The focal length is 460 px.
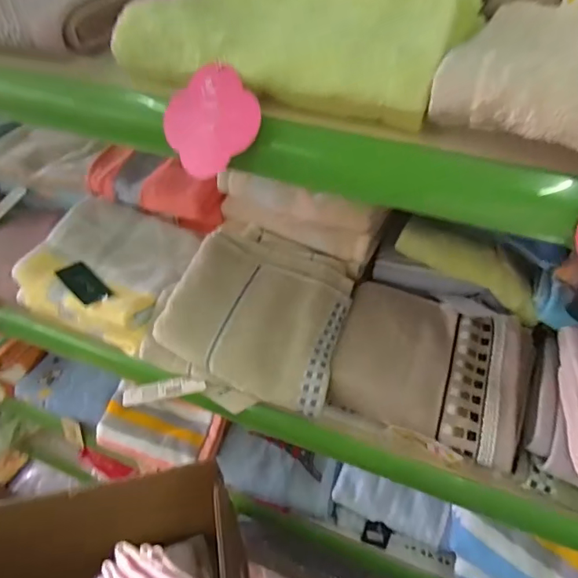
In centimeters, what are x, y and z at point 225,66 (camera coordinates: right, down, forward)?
(-3.4, -11.9, 24.9)

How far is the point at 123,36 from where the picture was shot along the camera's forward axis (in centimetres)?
26.8

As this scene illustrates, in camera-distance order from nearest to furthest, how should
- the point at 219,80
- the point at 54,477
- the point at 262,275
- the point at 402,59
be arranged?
the point at 402,59 < the point at 219,80 < the point at 262,275 < the point at 54,477

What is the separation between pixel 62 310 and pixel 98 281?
0.167ft

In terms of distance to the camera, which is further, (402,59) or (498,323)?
(498,323)

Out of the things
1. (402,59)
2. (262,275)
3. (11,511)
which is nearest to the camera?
(402,59)

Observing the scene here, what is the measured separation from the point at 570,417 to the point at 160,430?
56.6 cm

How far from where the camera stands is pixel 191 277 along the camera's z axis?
49.6cm

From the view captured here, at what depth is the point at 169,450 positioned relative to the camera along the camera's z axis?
73.0 cm

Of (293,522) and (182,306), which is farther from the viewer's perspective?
(293,522)

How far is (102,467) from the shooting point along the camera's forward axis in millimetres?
1026

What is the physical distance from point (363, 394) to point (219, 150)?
28.4cm

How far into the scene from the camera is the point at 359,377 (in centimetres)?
45.1

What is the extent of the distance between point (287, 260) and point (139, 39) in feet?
0.99

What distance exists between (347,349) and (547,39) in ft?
1.00

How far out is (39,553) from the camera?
93.1cm

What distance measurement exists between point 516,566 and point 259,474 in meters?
0.36

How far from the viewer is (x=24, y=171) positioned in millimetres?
657

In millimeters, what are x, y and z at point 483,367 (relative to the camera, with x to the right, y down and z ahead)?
(192, 78, 459)

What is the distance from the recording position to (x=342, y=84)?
23.1 cm

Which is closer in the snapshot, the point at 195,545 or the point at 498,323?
the point at 498,323

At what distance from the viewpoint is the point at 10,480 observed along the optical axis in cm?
131.5

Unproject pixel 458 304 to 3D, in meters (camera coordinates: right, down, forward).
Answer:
(0.186, 0.017, 0.509)
